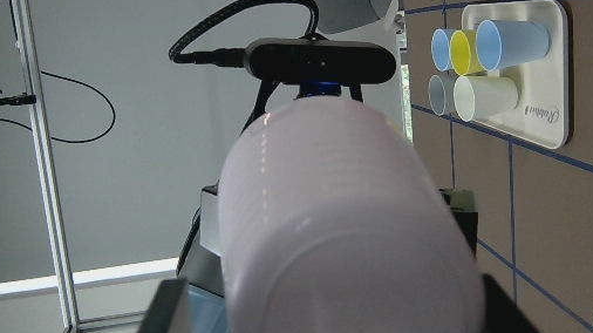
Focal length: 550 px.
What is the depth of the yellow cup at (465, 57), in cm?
89.5
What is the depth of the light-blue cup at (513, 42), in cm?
80.0
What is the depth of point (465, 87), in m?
0.914
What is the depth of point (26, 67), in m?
1.209
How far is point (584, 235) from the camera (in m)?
0.779
